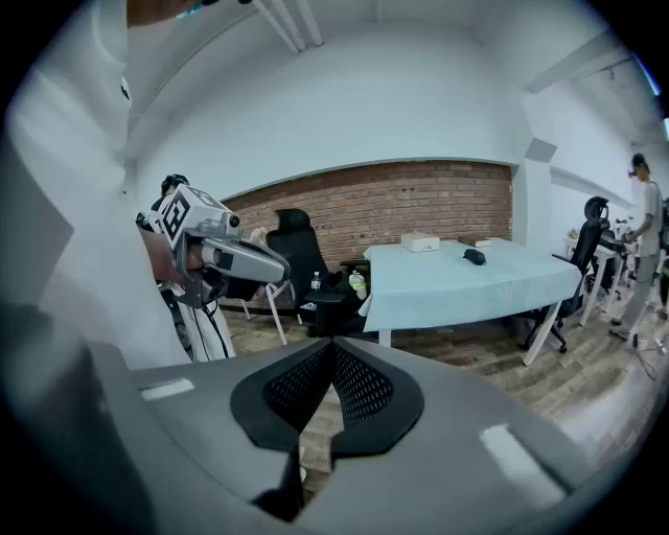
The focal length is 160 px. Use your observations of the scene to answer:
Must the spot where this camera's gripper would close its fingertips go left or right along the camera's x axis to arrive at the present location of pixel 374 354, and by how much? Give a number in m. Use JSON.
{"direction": "right", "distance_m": 0.029}

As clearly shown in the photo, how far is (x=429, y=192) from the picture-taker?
1.13 m

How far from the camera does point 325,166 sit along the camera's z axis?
113.4cm

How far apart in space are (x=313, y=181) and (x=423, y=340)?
1.70 meters

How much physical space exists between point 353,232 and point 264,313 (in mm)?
1549

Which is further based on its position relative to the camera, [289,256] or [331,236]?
[331,236]

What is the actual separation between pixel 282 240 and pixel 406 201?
40.23 inches

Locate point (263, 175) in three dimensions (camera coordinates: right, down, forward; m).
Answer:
(-0.653, -0.788, 1.249)

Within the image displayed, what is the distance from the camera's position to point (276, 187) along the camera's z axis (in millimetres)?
1385

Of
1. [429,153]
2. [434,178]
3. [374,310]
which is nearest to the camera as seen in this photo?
[374,310]

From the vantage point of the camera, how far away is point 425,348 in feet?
3.58

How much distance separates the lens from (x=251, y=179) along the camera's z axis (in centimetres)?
128.3

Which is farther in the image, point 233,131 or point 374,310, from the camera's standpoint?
point 233,131

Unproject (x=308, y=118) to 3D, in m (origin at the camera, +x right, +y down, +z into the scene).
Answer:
(-0.225, -1.190, 1.028)

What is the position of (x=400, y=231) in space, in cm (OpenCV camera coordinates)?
(55.3, -26.0, 127.4)

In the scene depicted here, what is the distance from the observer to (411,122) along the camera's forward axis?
88.8 centimetres

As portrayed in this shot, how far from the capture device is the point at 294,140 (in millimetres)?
1109

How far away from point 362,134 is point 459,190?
3.022 feet

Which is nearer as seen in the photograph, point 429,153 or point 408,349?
point 429,153

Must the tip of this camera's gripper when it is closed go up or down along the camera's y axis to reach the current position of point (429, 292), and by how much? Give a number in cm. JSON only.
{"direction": "down", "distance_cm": 5.7}

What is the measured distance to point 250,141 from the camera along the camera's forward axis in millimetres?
1168

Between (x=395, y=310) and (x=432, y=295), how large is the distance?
0.15 metres

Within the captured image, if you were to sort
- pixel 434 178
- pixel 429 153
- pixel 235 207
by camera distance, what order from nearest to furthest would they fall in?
pixel 429 153
pixel 434 178
pixel 235 207

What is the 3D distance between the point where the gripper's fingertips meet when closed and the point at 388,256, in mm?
991

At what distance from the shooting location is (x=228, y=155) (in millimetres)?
1247

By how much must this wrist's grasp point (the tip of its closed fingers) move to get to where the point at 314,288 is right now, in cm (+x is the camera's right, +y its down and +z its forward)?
(-15.6, 14.8, 104.8)

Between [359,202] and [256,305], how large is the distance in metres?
1.77
